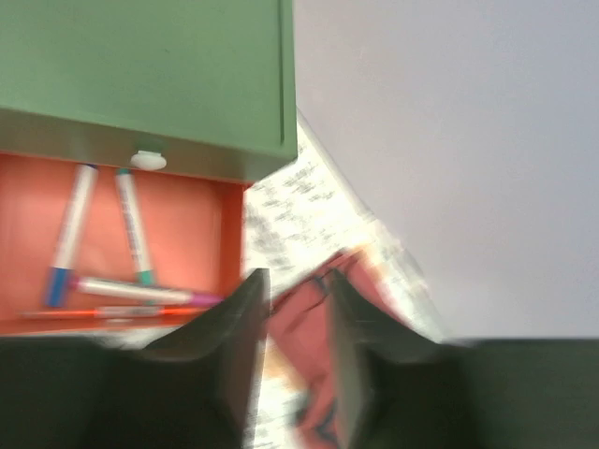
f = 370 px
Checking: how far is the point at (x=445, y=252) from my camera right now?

About 54.0 cm.

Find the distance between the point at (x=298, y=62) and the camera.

About 50.3 cm.

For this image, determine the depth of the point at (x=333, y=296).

About 10.9 cm.

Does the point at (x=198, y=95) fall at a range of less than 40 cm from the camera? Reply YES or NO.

YES.

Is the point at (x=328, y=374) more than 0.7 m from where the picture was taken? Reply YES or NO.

NO.

